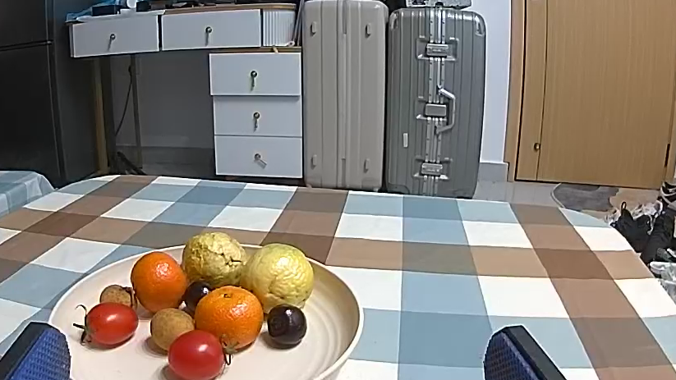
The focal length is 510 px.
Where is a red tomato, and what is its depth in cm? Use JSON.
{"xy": [196, 355], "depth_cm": 26.4}
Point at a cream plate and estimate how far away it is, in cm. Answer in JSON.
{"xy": [264, 377], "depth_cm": 27.8}
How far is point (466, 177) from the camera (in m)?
1.752
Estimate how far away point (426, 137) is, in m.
1.723
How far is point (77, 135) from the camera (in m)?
2.178
